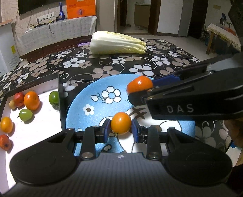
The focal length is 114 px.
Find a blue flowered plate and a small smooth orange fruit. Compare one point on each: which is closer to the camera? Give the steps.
Blue flowered plate: at (79, 106), depth ~ 18.2 cm
Small smooth orange fruit: at (121, 125), depth ~ 14.6 cm
Comparison: 14.6 < 18.2
Closer: small smooth orange fruit
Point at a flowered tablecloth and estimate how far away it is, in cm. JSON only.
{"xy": [106, 66], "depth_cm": 32.5}
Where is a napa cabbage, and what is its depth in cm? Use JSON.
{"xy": [117, 43], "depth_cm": 34.5}
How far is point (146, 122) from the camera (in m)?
0.187
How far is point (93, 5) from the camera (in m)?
1.160
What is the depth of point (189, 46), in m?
2.065
